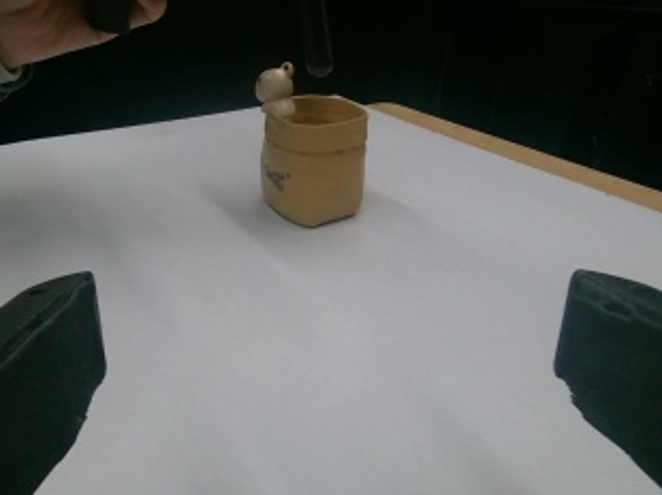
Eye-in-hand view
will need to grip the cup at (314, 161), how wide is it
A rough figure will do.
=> 8 cm
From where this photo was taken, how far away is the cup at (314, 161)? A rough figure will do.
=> 32 cm
